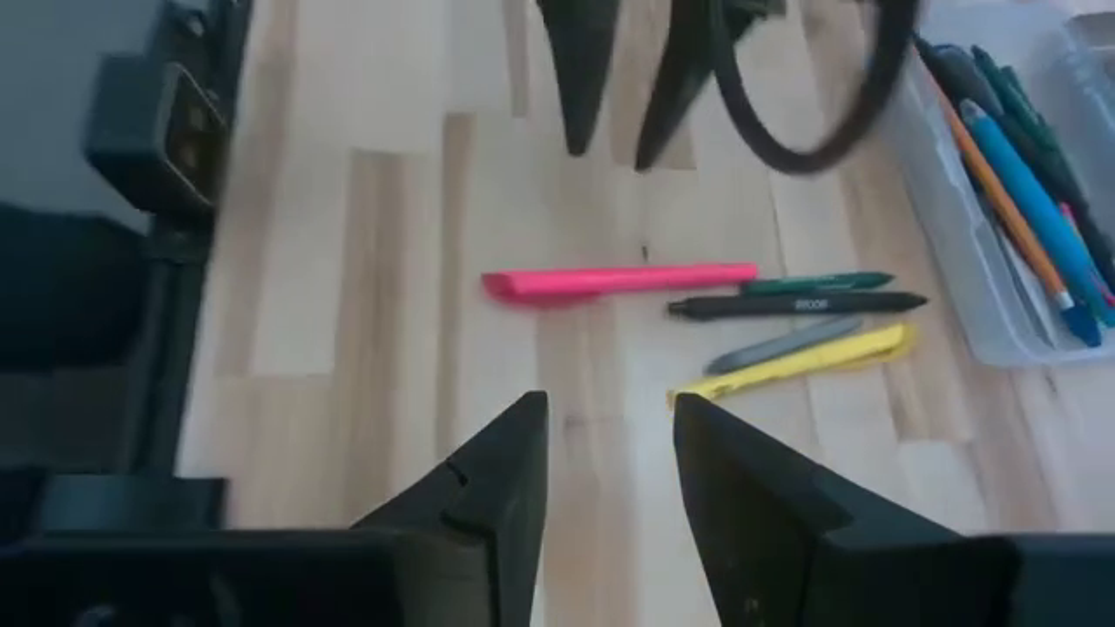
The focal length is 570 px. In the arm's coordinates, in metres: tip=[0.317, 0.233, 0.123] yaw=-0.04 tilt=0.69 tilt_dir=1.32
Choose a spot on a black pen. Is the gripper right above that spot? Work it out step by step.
Black pen: at (706, 307)
Spot straight below the gripper: (529, 461)
Offset right in the picture ≈ 0.084 m
Offset up in the picture ≈ 0.074 m
Picture right, in the arm's axes = (cos(yaw), sin(yaw)) = (cos(-0.04), sin(-0.04)) = (0.999, -0.040)
Picture up, in the arm's axes = (-sin(yaw), cos(yaw)) = (0.040, 0.999)
Move = offset right × picture right + offset up × picture up = 0.084 × (0.999, -0.040) + 0.074 × (0.040, 0.999) = (0.087, 0.071) m
New position = tip + move = (0.317, 0.233) + (0.087, 0.071) = (0.404, 0.304) m
Distance to move = √(0.087² + 0.071²) = 0.112 m
Lined up (within 0.02 m)? 0.112 ≥ 0.02, so no
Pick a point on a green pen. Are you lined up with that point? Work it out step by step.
Green pen: at (854, 279)
Spot straight below the gripper: (529, 461)
Offset right in the picture ≈ 0.168 m
Offset up in the picture ≈ 0.096 m
Picture right, in the arm's axes = (cos(yaw), sin(yaw)) = (cos(-0.04), sin(-0.04)) = (0.999, -0.040)
Picture up, in the arm's axes = (-sin(yaw), cos(yaw)) = (0.040, 0.999)
Move = offset right × picture right + offset up × picture up = 0.168 × (0.999, -0.040) + 0.096 × (0.040, 0.999) = (0.172, 0.089) m
New position = tip + move = (0.317, 0.233) + (0.172, 0.089) = (0.489, 0.322) m
Distance to move = √(0.172² + 0.089²) = 0.194 m
Lined up (within 0.02 m)? 0.194 ≥ 0.02, so no
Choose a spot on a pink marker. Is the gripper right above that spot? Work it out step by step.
Pink marker: at (516, 286)
Spot straight below the gripper: (529, 461)
Offset right in the picture ≈ -0.009 m
Offset up in the picture ≈ 0.076 m
Picture right, in the arm's axes = (cos(yaw), sin(yaw)) = (cos(-0.04), sin(-0.04)) = (0.999, -0.040)
Picture up, in the arm's axes = (-sin(yaw), cos(yaw)) = (0.040, 0.999)
Move = offset right × picture right + offset up × picture up = -0.009 × (0.999, -0.040) + 0.076 × (0.040, 0.999) = (-0.006, 0.076) m
New position = tip + move = (0.317, 0.233) + (-0.006, 0.076) = (0.311, 0.309) m
Distance to move = √((-0.006)² + 0.076²) = 0.076 m
Lined up (within 0.02 m)? 0.076 ≥ 0.02, so no
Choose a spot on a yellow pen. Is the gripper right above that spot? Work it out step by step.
Yellow pen: at (873, 347)
Spot straight below the gripper: (529, 461)
Offset right in the picture ≈ 0.170 m
Offset up in the picture ≈ 0.058 m
Picture right, in the arm's axes = (cos(yaw), sin(yaw)) = (cos(-0.04), sin(-0.04)) = (0.999, -0.040)
Picture up, in the arm's axes = (-sin(yaw), cos(yaw)) = (0.040, 0.999)
Move = offset right × picture right + offset up × picture up = 0.170 × (0.999, -0.040) + 0.058 × (0.040, 0.999) = (0.172, 0.051) m
New position = tip + move = (0.317, 0.233) + (0.172, 0.051) = (0.489, 0.284) m
Distance to move = √(0.172² + 0.051²) = 0.179 m
Lined up (within 0.02 m)? 0.179 ≥ 0.02, so no
